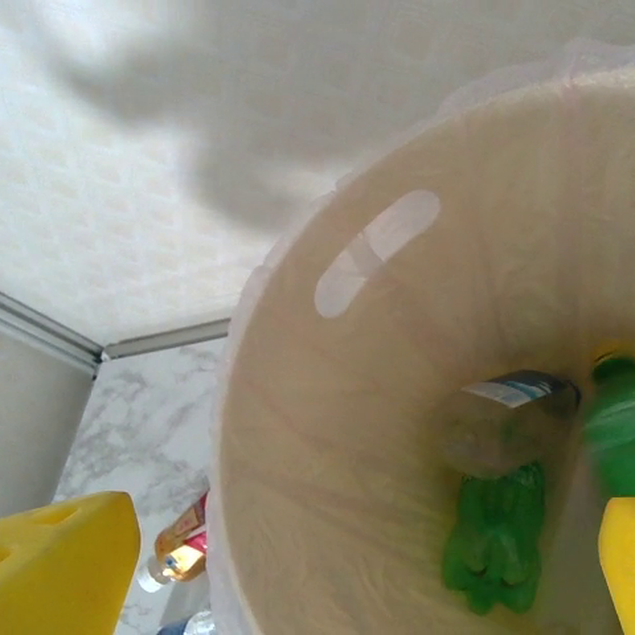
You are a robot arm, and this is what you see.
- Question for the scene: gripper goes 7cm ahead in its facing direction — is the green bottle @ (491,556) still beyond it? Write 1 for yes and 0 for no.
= 1
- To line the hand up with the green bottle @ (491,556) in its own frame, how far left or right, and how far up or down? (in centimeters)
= 7.9 to the right, 20.6 down
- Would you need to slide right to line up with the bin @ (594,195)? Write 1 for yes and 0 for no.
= 1
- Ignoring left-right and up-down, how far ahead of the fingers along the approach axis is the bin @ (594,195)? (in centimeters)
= 20.6
